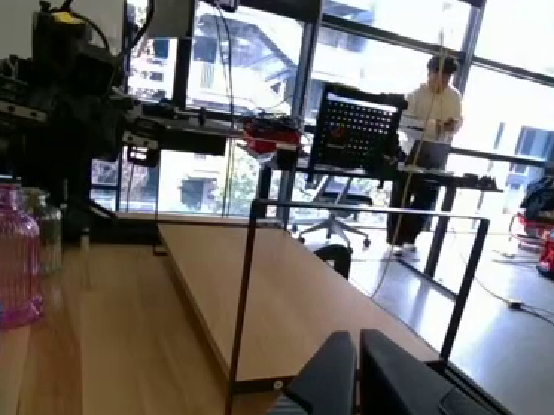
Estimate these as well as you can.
> To keep clear of the pink vase, should the operator jog the gripper to the left or right, as seen in the camera image?
right
> Nudging the pink vase so it sits further from the image's vertical centre line means moving it which way, left or right?
left
